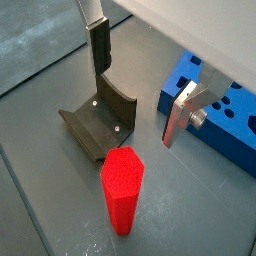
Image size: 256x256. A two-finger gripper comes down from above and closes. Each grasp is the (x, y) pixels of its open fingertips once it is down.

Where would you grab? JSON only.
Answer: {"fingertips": [[93, 186], [151, 187]]}

